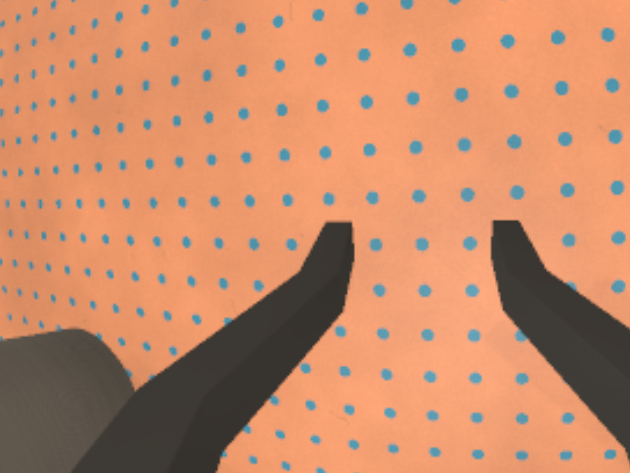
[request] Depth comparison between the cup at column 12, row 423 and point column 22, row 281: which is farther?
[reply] Point column 22, row 281.
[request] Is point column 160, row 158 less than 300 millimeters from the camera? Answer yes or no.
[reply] Yes.
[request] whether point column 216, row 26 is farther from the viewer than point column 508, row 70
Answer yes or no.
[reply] Yes.
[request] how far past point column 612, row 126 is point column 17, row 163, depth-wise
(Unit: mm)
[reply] 96 millimeters.
